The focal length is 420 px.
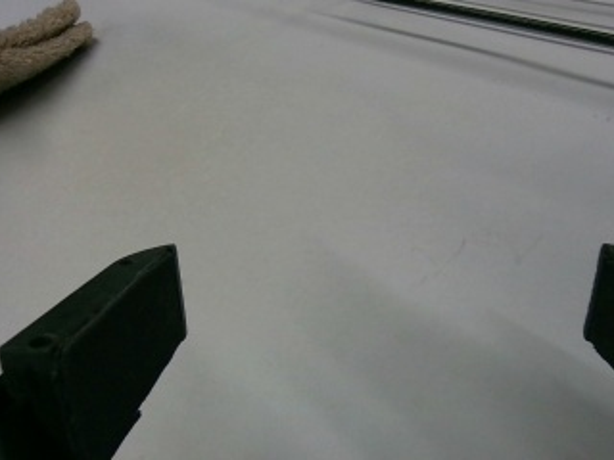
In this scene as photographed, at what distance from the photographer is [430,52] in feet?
0.686

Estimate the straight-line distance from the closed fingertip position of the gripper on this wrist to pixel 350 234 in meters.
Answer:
0.048

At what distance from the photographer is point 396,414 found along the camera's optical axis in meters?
0.117

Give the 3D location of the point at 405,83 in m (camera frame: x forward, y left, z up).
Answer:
(0.201, -0.049, 0.072)

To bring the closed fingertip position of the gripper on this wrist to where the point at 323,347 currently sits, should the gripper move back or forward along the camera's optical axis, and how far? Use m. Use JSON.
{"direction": "forward", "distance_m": 0.024}

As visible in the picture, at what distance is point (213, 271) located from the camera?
167mm

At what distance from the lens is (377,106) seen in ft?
0.646

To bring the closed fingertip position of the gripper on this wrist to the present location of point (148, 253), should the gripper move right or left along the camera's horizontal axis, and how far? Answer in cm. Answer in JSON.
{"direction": "left", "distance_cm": 5.0}

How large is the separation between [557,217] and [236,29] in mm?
235

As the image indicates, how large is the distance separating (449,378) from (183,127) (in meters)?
0.186

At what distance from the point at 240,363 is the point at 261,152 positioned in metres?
0.101

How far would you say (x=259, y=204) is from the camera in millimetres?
181

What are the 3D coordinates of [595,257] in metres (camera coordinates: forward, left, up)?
(0.125, -0.092, -0.009)

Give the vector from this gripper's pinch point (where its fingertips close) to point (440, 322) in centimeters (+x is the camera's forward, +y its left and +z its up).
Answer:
(1.7, -2.3, -2.3)

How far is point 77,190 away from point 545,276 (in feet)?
0.721

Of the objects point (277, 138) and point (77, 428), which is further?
point (277, 138)

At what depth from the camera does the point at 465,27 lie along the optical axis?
0.701 feet

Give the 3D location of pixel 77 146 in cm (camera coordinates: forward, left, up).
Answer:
(25.1, 13.1, 4.8)

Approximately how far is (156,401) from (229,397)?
0.085ft

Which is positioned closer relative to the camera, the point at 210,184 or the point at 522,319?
the point at 522,319

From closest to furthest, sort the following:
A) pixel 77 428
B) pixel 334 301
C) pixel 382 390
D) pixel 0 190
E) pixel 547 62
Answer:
1. pixel 77 428
2. pixel 382 390
3. pixel 334 301
4. pixel 547 62
5. pixel 0 190

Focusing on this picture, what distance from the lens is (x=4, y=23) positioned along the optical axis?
0.412 m

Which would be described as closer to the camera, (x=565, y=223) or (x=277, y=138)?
(x=565, y=223)

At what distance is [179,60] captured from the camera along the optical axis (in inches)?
10.96

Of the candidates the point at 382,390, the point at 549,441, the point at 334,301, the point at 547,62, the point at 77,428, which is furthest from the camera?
the point at 547,62

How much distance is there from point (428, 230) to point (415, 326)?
0.122 feet

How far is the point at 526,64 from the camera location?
7.27 inches
